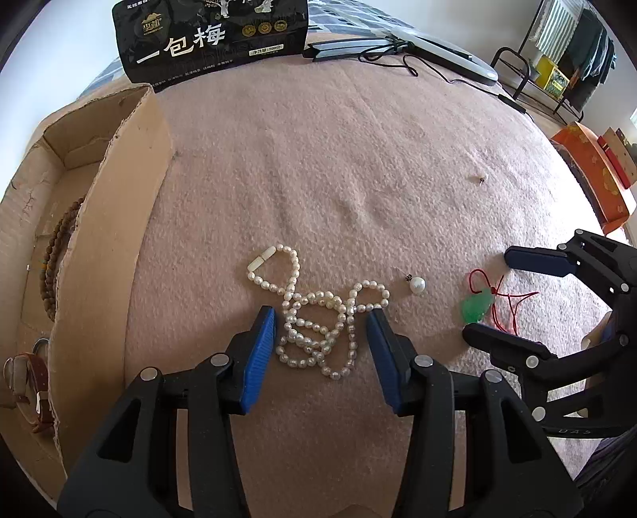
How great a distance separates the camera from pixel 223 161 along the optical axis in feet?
0.517

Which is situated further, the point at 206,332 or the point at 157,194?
the point at 157,194

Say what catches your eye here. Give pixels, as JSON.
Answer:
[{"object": "pearl necklace", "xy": [317, 319]}]

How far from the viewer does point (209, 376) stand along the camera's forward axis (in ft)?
0.212

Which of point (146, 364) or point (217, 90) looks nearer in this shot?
point (146, 364)

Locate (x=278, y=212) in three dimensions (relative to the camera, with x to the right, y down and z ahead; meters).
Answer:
(-0.024, -0.023, 0.142)

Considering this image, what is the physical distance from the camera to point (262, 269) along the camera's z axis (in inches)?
4.99

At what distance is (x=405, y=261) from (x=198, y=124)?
199 millimetres

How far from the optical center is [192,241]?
0.130 meters

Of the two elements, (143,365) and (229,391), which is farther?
(143,365)

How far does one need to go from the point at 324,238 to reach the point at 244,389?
0.302ft

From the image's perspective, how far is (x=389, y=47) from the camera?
0.270m

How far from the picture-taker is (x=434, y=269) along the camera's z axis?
135 mm

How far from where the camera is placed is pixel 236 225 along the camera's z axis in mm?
137

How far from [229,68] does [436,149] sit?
259 mm

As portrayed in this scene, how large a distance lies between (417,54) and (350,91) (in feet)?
0.843

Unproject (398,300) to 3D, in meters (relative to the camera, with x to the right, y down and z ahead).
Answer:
(0.042, 0.026, 0.126)

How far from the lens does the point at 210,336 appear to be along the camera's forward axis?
4.31 inches
